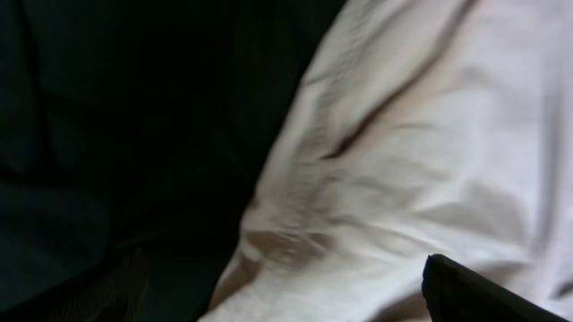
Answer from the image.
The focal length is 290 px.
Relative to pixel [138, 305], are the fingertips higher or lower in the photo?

higher

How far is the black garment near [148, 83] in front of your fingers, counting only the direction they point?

100 millimeters

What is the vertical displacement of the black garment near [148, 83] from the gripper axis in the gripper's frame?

39 millimeters up

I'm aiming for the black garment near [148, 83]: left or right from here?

left

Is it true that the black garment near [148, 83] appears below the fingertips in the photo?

no

